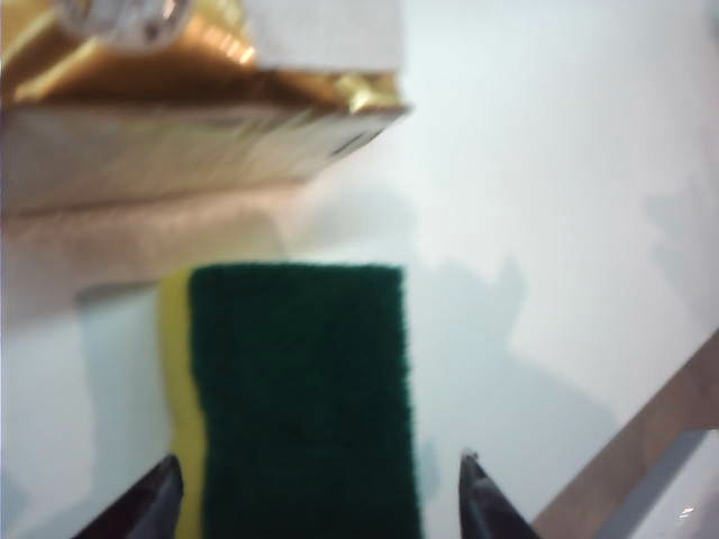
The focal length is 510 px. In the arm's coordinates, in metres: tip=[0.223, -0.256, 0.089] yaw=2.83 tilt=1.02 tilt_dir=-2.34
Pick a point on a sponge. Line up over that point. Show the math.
Sponge: at (298, 393)
Going straight down, the gripper lands at: (221, 469)
Offset right in the picture: about 0.015 m
Offset up in the picture: about 0.019 m
Picture right, in the arm's axes = (cos(yaw), sin(yaw)) = (cos(2.83), sin(2.83)) = (-0.952, 0.307)
Picture up, in the arm's axes = (-sin(yaw), cos(yaw)) = (-0.307, -0.952)
Move = offset right * picture right + offset up * picture up = 0.015 * (-0.952, 0.307) + 0.019 * (-0.307, -0.952) = (-0.020, -0.013) m
New position = tip + move = (0.223, -0.256) + (-0.020, -0.013) = (0.203, -0.269) m
Distance to move = sqrt((-0.020)^2 + (-0.013)^2) = 0.024 m
Lined up before the move (within 0.02 m)? 0.024 >= 0.02, so no
